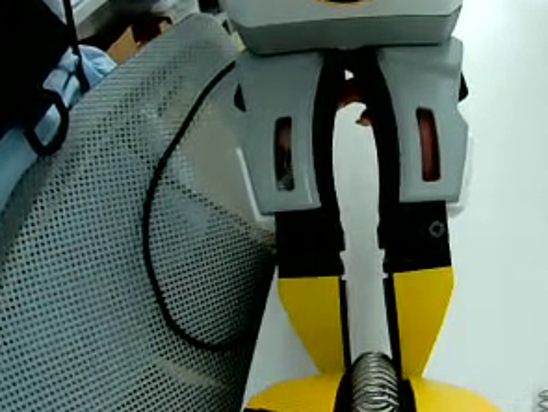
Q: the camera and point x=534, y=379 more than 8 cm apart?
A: yes
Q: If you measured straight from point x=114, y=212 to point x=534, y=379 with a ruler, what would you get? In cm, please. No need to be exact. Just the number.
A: 28
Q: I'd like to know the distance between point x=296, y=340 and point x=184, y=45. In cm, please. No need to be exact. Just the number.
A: 22
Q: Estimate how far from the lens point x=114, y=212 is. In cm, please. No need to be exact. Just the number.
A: 24
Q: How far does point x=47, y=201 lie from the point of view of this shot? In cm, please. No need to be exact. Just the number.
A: 21
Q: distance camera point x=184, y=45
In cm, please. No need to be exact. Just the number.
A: 27
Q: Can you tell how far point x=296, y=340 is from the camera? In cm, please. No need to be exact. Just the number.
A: 24
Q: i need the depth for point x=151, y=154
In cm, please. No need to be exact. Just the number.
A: 26
